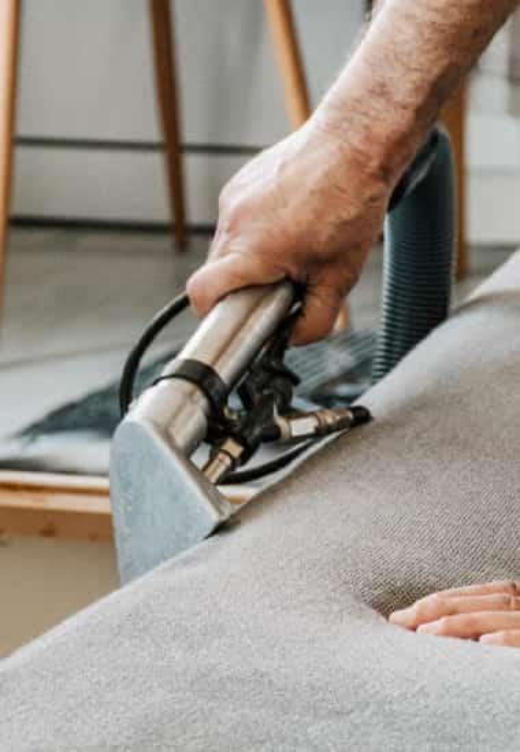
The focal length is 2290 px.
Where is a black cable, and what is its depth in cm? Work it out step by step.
Pixel: (144, 345)
Edges: (121, 414), (181, 293)
Size in the image = √((181 − 121)² + (414 − 293)²) = 135 px
True size ≈ 7.5 cm
Distance from the camera = focal length × true size / size in the image = 2290 × 7.5 / 135 = 127.2 cm
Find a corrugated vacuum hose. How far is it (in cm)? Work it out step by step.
Pixel: (416, 255)
Edges: (383, 376), (441, 129)
Size in the image = √((441 − 383)² + (376 − 129)²) = 254 px
True size ≈ 17.0 cm
Distance from the camera = focal length × true size / size in the image = 2290 × 17.0 / 254 = 153.3 cm
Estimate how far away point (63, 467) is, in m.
1.998
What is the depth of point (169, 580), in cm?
103.7
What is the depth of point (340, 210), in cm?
125.3
